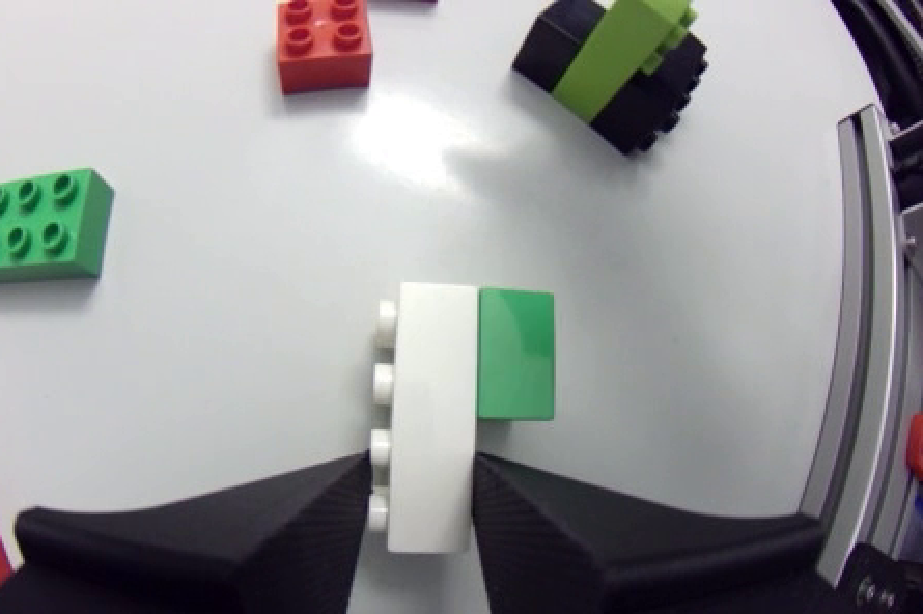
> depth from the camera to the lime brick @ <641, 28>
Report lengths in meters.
Close to 0.108 m.
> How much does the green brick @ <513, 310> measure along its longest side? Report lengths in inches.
Roughly 1.3 in.
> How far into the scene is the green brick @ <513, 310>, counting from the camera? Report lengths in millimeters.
Somewhere near 123 mm.
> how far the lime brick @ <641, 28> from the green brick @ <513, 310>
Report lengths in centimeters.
It's about 9.8 cm.
